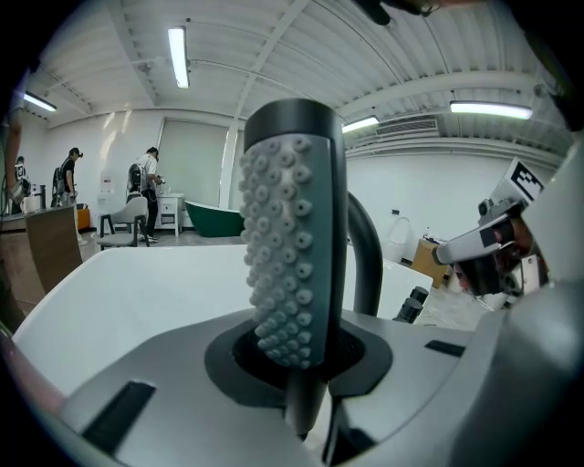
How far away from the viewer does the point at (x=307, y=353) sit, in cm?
Depth: 6.4 centimeters.

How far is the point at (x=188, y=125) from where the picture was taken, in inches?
Roughly 82.2 inches.

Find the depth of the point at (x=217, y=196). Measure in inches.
Depth: 113.7 inches.

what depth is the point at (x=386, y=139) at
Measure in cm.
It's roughly 230.4 centimeters from the lens.

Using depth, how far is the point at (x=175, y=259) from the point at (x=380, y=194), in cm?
Somewhere around 388.6 centimeters.

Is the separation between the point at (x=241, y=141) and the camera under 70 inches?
No

